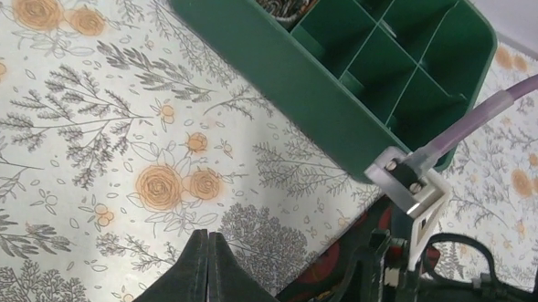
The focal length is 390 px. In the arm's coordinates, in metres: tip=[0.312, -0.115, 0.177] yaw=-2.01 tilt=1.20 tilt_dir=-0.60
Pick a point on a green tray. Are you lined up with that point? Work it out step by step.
Green tray: pixel (369, 74)
Spot straight below the gripper: (129, 275)
Offset right in the picture ≈ 0.236 m
Offset up in the picture ≈ 0.218 m
Picture right, in the arm's axes = (cos(yaw), sin(yaw)) = (cos(-2.01), sin(-2.01)) = (-0.425, -0.905)
Picture up, in the arm's axes = (-sin(yaw), cos(yaw)) = (0.905, -0.425)
Move = offset right × picture right + offset up × picture up = 0.236 × (-0.425, -0.905) + 0.218 × (0.905, -0.425) = (0.097, -0.306) m
Goal = tip + move = (0.312, -0.115) + (0.097, -0.306) = (0.409, -0.421) m
Distance to move = √(0.097² + (-0.306)²) = 0.321 m
Lined up (within 0.02 m)? 0.321 ≥ 0.02, so no
